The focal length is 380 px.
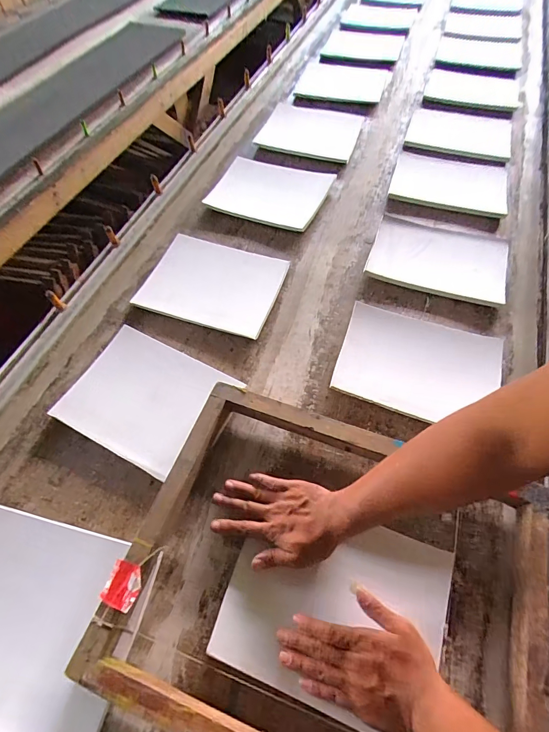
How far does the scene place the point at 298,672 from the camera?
0.440 m

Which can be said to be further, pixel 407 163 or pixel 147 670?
pixel 407 163

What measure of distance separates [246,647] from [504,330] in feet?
2.139

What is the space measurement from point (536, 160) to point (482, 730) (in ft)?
3.527

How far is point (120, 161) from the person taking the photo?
1.408 metres

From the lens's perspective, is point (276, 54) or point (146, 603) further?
point (276, 54)

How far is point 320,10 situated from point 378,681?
2.194 meters

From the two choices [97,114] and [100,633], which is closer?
[100,633]

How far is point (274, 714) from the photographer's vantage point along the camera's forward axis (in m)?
0.433

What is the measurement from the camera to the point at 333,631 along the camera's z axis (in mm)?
445

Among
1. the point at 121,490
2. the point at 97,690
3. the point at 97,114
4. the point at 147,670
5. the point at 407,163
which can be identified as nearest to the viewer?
the point at 97,690

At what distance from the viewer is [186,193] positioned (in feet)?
2.961

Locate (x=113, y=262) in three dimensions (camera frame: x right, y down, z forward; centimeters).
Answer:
(-33.3, -21.5, 77.8)

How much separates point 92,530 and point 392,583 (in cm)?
41.9

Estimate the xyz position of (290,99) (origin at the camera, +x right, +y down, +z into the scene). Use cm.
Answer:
(4.7, -79.4, 111.8)

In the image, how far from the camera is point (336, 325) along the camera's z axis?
714 mm

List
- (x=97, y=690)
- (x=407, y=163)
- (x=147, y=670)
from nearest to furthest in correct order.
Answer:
(x=97, y=690), (x=147, y=670), (x=407, y=163)

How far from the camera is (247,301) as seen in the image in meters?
0.725

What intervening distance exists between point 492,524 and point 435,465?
9.24 inches

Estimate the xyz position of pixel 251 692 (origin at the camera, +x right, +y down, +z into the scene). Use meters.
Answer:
(-0.027, 0.387, 0.446)

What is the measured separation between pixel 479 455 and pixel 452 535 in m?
0.231

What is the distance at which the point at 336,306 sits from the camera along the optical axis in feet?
2.402

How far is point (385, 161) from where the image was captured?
37.20 inches
